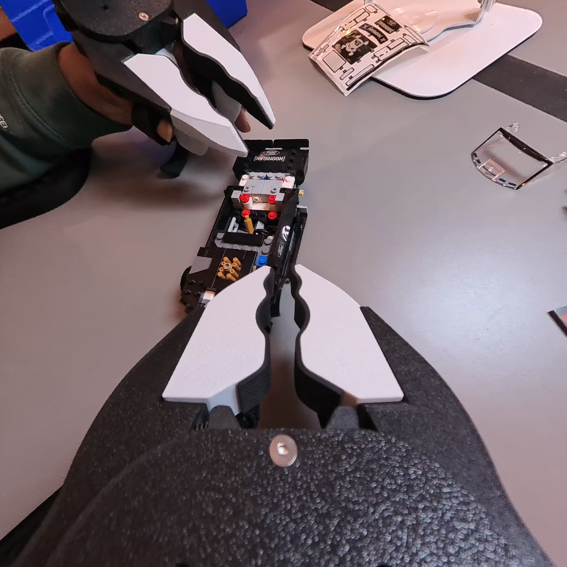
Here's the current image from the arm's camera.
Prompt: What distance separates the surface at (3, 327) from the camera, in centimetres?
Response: 22.1 cm

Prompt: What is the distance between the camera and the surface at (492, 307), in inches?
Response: 6.0 in

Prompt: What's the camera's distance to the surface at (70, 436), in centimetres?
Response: 16.9 cm

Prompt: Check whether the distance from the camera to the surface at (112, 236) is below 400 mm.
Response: yes

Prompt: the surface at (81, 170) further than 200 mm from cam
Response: yes

